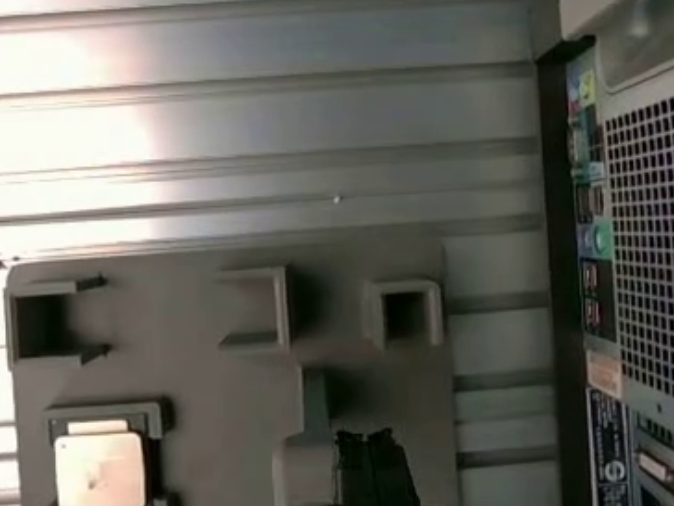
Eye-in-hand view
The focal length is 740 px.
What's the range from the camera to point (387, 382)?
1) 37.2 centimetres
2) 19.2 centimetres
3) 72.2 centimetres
1
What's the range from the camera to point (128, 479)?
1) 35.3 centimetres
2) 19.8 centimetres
1
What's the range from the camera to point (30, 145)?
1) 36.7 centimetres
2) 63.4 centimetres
1
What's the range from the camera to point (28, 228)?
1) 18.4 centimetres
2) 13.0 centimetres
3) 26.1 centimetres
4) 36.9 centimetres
4
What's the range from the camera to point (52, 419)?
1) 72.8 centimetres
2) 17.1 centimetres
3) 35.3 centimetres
3
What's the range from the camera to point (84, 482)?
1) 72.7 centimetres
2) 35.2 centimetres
2
